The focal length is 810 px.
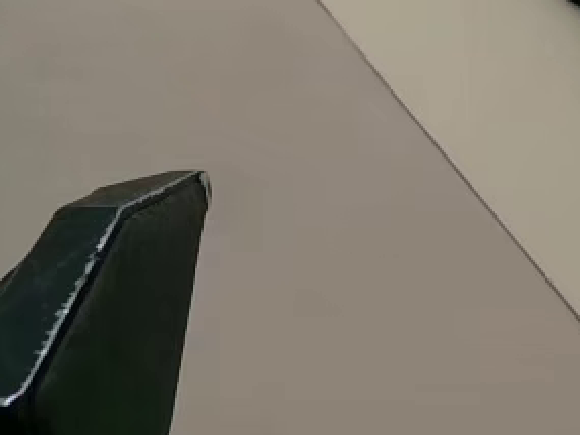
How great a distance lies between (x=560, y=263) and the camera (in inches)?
14.96

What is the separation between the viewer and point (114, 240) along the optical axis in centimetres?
7.6

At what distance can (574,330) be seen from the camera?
352 mm

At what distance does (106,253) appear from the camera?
74 millimetres

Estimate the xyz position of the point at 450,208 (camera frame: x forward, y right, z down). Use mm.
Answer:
(387, 78, -4)

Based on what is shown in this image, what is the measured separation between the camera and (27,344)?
0.07 meters

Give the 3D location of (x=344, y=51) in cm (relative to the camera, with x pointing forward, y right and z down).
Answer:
(45.8, 3.2, -9.5)

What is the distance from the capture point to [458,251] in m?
0.37

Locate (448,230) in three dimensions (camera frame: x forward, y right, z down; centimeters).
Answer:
(37.6, 7.5, 0.6)

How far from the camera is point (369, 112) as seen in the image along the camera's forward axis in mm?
422

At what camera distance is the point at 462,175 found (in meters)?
0.41

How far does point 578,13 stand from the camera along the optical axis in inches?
23.06
